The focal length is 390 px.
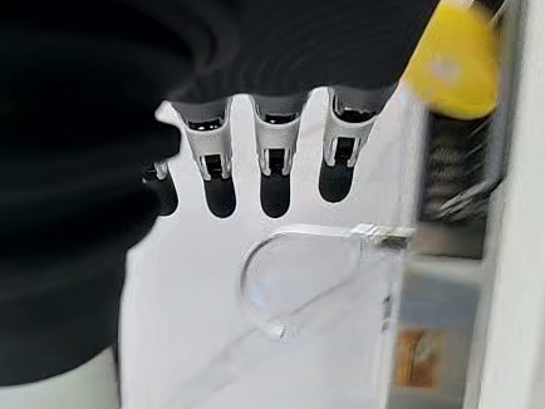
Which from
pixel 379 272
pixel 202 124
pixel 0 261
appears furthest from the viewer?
pixel 379 272

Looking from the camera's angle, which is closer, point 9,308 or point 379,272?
point 9,308

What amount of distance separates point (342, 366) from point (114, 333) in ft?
2.609

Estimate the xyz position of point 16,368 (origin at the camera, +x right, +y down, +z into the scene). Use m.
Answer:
(-0.039, 0.025, 0.056)

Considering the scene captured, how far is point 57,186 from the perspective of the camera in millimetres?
54

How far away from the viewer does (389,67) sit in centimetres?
9.9

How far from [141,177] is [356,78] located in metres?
0.059

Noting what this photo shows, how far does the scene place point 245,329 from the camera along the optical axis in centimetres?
81.2

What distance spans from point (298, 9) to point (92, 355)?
70 mm

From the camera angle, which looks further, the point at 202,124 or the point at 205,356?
the point at 205,356

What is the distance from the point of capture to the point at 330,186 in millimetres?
192

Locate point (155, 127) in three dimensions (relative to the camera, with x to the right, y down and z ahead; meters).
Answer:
(-0.019, -0.012, 0.067)

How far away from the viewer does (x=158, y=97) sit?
68 millimetres

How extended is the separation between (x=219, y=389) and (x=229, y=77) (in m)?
0.846

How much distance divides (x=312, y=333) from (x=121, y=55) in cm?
79.6

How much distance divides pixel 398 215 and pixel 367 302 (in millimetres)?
182

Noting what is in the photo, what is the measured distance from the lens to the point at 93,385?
6.4 cm

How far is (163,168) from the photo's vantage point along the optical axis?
0.162 metres

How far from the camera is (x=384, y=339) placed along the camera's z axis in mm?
770

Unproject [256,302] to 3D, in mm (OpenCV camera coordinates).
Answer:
(-33, 207, 812)

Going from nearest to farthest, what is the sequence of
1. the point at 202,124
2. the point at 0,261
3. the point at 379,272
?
the point at 0,261
the point at 202,124
the point at 379,272

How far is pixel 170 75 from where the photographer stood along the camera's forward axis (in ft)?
0.224

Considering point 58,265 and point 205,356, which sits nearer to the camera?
point 58,265
